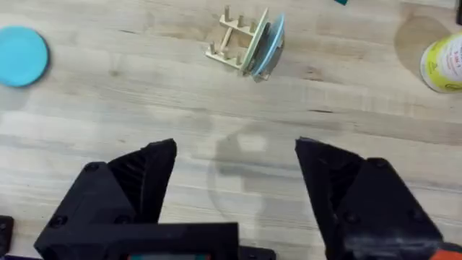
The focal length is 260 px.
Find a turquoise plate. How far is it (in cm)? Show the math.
Position in the image: (22, 55)
Edge pixels: (25, 27), (25, 86)
Size in pixels = 86 - 27 = 59 px
True size ≈ 11.3 cm
Distance = focal length * true size / size in pixels = 260 * 11.3 / 59 = 49.8 cm
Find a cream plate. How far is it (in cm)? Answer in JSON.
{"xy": [256, 42], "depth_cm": 40.4}
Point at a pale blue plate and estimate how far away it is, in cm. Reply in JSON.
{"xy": [273, 45], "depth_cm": 39.7}
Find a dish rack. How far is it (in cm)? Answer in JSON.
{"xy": [235, 45], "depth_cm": 51.4}
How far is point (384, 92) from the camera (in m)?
0.521
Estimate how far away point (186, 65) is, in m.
0.513
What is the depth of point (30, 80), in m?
0.496
